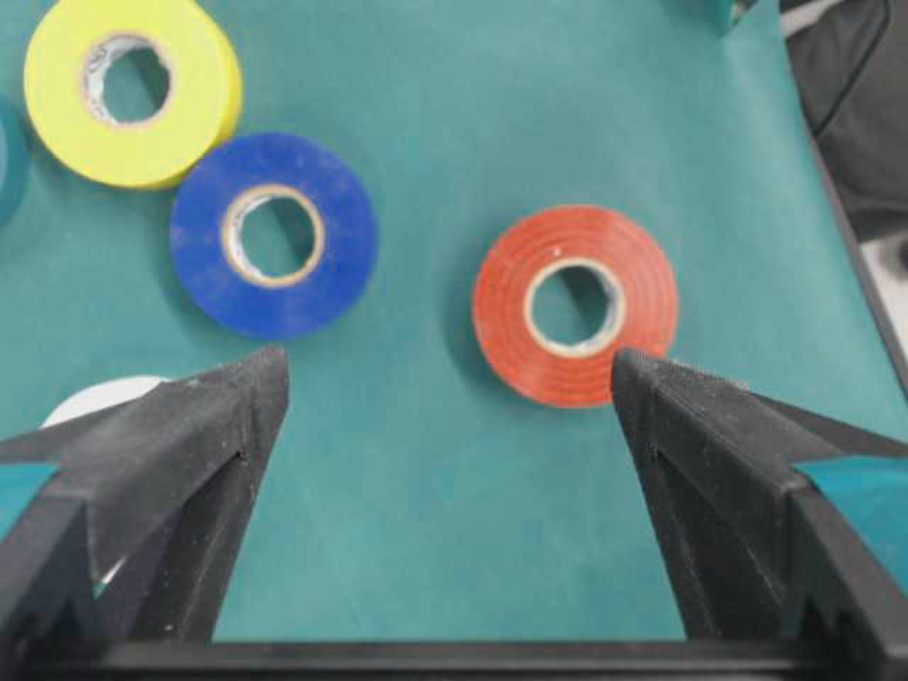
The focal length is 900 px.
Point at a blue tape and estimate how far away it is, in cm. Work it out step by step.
Location: (273, 159)
Edge pixels: (227, 144), (318, 326)
Span in pixels = √((318 - 227)² + (326 - 144)²) = 203 px
Actual span ≈ 7.4 cm
Depth = focal length × actual span / span in pixels = 900 × 7.4 / 203 = 32.8 cm
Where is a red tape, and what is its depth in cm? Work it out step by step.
Location: (569, 376)
Edge pixels: (496, 372), (649, 236)
Span in pixels = √((649 - 496)² + (372 - 236)²) = 205 px
Actual span ≈ 7.5 cm
Depth = focal length × actual span / span in pixels = 900 × 7.5 / 205 = 32.9 cm
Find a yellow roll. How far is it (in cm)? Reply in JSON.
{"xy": [82, 36], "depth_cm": 32.6}
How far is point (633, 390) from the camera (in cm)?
15.2
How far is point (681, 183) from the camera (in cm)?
34.7
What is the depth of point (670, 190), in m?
0.348
